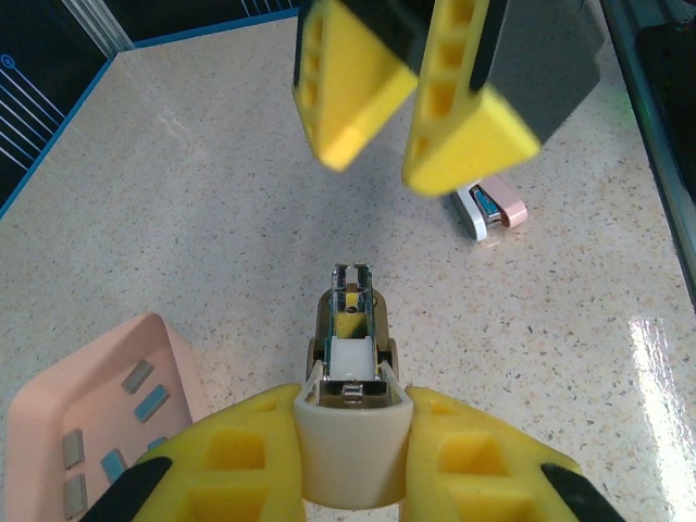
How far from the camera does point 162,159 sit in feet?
1.65

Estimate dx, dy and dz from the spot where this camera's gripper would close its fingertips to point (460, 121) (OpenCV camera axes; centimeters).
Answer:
(2.9, -7.2, 2.2)

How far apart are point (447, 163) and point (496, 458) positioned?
0.09 m

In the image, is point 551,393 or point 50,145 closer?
point 551,393

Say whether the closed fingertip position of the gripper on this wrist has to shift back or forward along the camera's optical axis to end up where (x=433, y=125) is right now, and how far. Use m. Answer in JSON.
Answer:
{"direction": "forward", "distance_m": 0.030}

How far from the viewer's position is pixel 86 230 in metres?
0.47

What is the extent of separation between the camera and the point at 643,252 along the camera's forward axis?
0.957 feet

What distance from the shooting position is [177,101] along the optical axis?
0.57 m

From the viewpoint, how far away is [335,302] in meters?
0.15

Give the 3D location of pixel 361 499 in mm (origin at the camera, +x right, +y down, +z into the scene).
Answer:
(2, 37, 65)

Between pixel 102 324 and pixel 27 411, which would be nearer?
pixel 27 411

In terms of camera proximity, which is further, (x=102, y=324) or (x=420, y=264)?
(x=102, y=324)

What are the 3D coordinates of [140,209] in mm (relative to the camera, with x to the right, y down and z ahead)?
(-227, -56, 463)

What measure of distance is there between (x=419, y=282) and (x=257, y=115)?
305mm

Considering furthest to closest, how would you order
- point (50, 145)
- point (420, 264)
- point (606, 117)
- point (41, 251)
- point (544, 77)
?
point (50, 145) → point (41, 251) → point (606, 117) → point (420, 264) → point (544, 77)

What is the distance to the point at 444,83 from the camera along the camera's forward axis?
120 millimetres

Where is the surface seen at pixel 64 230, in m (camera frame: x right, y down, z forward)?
(-0.324, -0.035, 0.479)

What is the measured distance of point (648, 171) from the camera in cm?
32.4

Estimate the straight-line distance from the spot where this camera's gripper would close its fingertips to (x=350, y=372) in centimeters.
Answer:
3.2

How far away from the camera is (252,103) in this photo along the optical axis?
1.699 feet

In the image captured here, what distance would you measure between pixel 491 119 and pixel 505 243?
0.23m

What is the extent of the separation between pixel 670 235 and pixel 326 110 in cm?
26.9

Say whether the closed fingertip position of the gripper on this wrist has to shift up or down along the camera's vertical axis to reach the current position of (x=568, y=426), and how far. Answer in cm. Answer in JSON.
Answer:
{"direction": "down", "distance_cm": 6.4}

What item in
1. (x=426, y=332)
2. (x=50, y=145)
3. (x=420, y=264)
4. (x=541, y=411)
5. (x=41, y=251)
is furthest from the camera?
(x=50, y=145)

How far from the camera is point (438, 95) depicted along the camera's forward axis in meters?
0.12

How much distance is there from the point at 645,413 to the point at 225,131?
476mm

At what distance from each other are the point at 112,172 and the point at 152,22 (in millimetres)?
349
